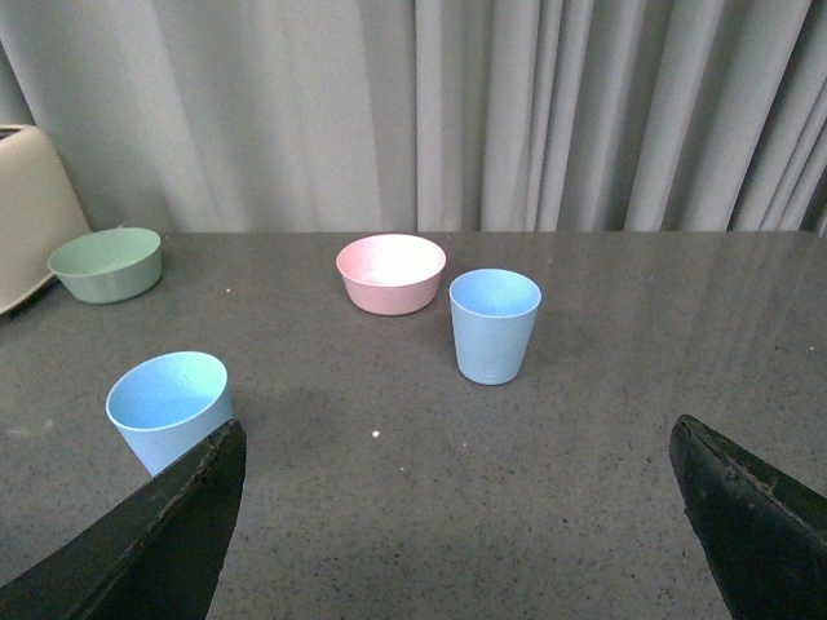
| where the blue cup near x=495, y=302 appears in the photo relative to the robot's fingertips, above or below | Above. |
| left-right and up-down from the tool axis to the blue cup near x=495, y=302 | 2.6 inches to the right / 6.3 inches down. |
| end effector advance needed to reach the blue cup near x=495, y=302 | 13.6 inches. |
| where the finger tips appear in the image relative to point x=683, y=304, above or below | Below. |
